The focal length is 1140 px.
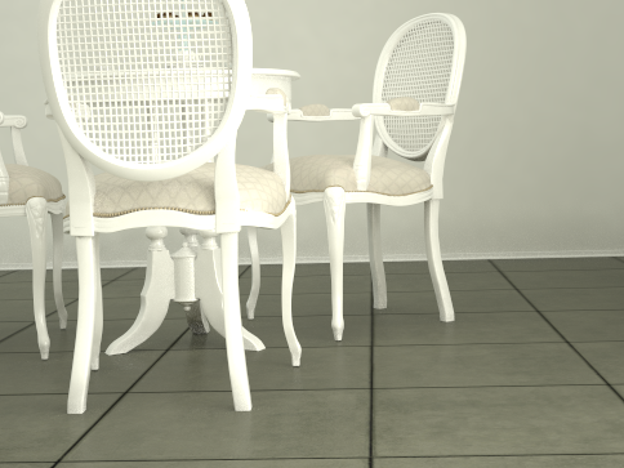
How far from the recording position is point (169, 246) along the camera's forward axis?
19.2 feet

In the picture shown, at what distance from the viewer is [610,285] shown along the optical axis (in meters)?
4.63

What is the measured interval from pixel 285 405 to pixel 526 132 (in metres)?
3.35

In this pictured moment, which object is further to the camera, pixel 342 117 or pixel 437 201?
pixel 342 117

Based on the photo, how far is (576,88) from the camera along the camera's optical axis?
223 inches

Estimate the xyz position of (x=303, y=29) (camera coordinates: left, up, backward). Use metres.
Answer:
(0.04, 1.04, -5.73)

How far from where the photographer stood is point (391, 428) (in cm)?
245

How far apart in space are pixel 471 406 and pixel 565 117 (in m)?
3.34

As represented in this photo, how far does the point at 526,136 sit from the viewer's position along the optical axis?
225 inches

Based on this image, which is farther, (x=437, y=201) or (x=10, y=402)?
(x=437, y=201)

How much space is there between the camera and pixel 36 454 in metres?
2.33

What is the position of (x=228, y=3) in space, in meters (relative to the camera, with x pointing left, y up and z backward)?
(0.18, 0.51, -2.49)

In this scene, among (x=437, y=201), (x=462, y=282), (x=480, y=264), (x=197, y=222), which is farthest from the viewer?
(x=480, y=264)

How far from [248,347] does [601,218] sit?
286cm

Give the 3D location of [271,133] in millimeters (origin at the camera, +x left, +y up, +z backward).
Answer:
(206, 513, -5779)

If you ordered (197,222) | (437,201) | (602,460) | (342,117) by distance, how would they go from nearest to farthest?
(602,460) < (197,222) < (437,201) < (342,117)

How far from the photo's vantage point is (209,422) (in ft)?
8.39

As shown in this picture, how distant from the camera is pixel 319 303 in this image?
4.35m

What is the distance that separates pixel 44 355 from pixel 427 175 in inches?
53.4

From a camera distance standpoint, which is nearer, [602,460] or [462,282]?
[602,460]

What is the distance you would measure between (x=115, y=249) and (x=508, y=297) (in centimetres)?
231

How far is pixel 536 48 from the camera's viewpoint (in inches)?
223

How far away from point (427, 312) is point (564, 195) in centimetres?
194
